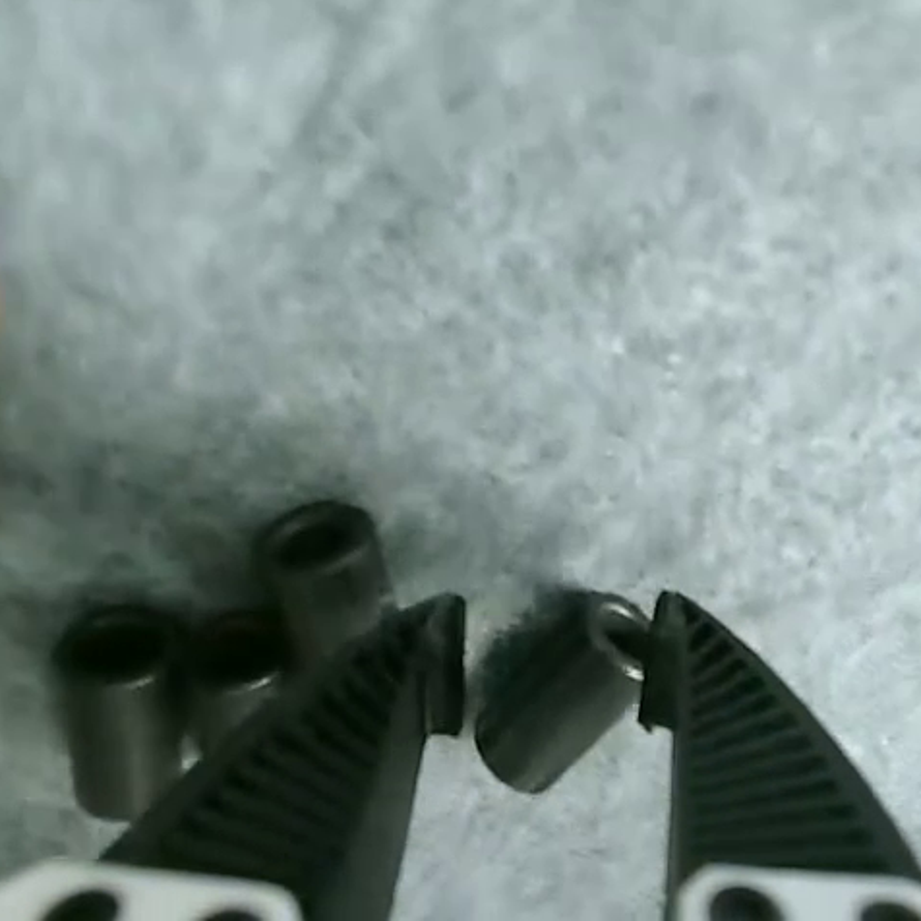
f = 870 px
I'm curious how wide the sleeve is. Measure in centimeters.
2.4 centimetres

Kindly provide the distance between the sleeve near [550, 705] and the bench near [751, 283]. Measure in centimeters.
7.8 centimetres

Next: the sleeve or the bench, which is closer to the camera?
The bench

